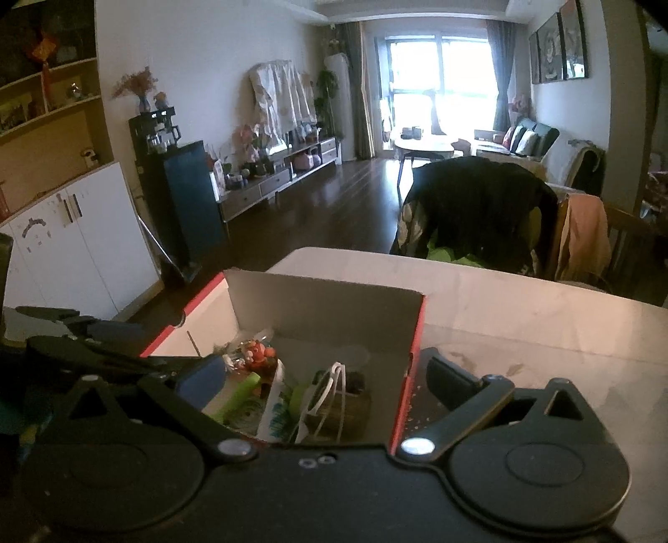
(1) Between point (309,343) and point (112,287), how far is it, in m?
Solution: 1.772m
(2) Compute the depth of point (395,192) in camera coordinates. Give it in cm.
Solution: 324.5cm
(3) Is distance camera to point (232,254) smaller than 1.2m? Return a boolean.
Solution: False
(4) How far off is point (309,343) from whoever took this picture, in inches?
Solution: 17.1in
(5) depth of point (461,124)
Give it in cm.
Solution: 387.0cm
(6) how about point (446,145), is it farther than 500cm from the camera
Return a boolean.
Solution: False
